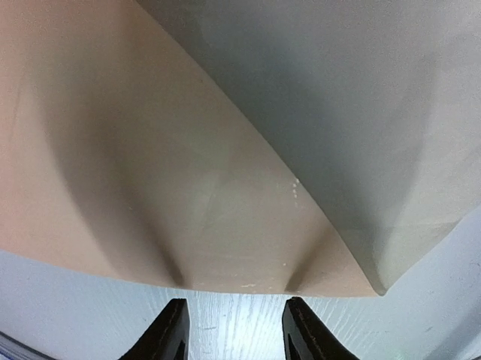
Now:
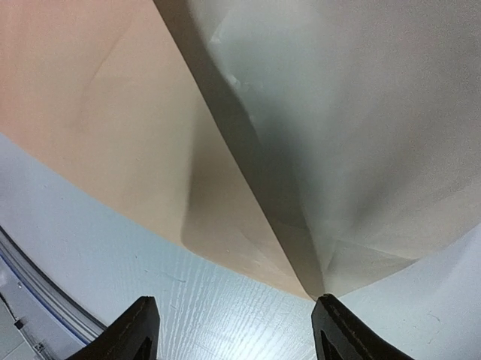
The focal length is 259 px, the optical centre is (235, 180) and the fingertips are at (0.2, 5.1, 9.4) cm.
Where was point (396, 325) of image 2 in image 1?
[445, 284]
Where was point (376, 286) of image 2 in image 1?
[426, 257]
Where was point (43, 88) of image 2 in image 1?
out of view
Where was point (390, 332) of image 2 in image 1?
[440, 291]
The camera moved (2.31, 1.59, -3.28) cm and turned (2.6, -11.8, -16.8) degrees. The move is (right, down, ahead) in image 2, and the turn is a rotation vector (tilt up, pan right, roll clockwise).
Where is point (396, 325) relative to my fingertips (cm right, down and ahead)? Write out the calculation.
Match in image 1: (445, 284)
Lens distortion: too large to triangulate
Depth by eye ≈ 10.9 cm
Right of the camera ≈ 9.0 cm
Down from the camera ≈ 8.1 cm
Offset = (right, down, depth) − fingertips = (9.0, 8.1, 10.9) − (0.2, 5.1, 9.4) = (8.8, 3.0, 1.5) cm
Would the fingertips close on that exact spot? no
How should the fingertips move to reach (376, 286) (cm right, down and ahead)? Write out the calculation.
Match in image 1: (426, 257)
Lens distortion: too large to triangulate
Depth by eye ≈ 10.7 cm
Right of the camera ≈ 6.9 cm
Down from the camera ≈ 5.2 cm
Offset = (right, down, depth) − fingertips = (6.9, 5.2, 10.7) − (0.2, 5.1, 9.4) = (6.7, 0.1, 1.3) cm
Would the fingertips close on that exact spot? no
